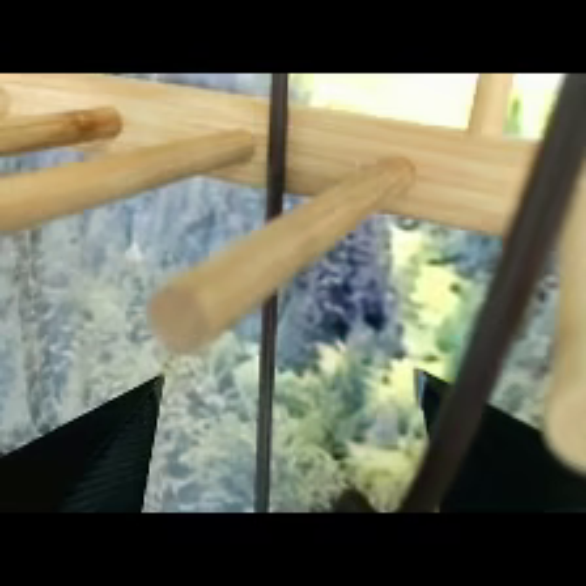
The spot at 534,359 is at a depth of 170 mm.
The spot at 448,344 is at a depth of 180 mm.
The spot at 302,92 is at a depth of 178 mm.
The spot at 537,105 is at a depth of 154 mm.
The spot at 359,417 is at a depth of 199 mm.
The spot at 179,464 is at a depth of 239 mm.
